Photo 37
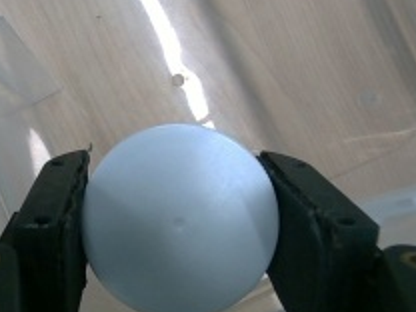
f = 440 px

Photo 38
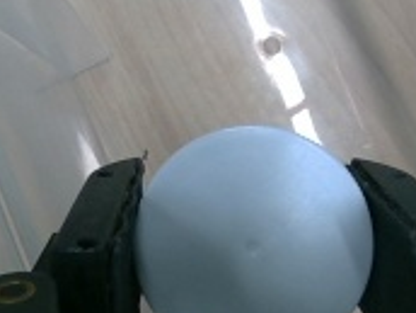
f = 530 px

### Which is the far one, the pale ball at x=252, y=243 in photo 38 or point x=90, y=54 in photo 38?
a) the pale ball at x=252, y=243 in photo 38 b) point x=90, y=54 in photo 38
b) point x=90, y=54 in photo 38

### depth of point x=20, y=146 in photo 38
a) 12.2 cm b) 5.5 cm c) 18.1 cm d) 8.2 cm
c) 18.1 cm

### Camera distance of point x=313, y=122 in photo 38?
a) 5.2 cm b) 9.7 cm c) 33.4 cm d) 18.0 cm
d) 18.0 cm

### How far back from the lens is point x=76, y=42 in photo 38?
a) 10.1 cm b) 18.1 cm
b) 18.1 cm

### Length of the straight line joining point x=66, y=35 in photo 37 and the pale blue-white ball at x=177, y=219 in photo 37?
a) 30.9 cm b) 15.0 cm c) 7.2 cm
b) 15.0 cm

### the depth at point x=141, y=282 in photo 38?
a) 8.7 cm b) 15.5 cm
a) 8.7 cm

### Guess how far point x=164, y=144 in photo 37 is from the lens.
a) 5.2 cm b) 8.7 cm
b) 8.7 cm

